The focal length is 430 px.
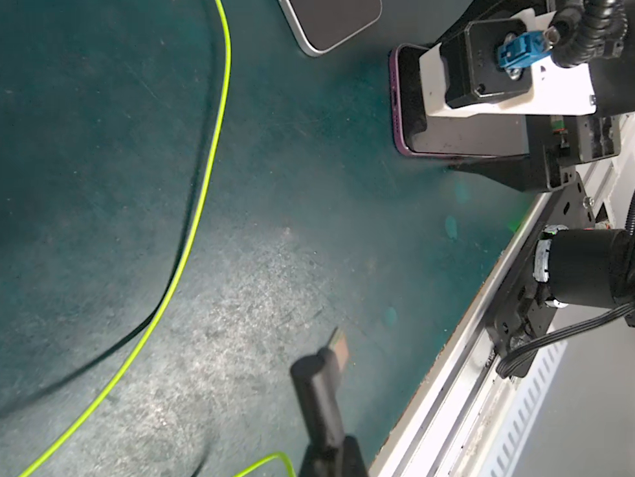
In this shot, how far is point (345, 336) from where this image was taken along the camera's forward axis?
0.868ft

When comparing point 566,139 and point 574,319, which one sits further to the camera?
point 574,319

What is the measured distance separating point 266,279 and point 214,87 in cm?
9.5

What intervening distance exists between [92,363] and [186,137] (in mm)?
102

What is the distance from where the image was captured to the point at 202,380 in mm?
214

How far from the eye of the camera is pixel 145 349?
19.9cm

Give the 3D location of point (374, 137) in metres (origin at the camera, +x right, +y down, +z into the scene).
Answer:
(0.037, -0.062, 0.280)

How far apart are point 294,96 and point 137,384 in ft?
0.518

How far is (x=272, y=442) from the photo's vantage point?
236 mm

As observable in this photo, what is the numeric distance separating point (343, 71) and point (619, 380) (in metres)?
0.481

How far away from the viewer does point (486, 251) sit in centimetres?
35.3

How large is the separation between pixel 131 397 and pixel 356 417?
0.136m

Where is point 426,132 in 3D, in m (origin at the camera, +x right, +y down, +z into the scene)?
(0.072, -0.066, 0.284)

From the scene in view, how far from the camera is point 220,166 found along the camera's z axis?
0.717ft

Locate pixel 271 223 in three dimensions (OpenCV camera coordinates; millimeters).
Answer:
(-25, -8, 236)

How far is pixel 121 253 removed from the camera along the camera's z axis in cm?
19.2

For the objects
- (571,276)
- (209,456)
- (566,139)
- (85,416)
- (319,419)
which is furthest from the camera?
(571,276)

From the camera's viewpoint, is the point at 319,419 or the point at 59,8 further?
the point at 59,8

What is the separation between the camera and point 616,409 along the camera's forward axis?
0.496 metres

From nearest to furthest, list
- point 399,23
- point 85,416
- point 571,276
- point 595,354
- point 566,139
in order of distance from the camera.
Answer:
point 85,416, point 566,139, point 399,23, point 571,276, point 595,354

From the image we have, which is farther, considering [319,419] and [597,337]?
[597,337]

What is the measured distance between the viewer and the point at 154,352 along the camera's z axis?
0.201 meters

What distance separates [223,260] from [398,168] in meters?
0.137
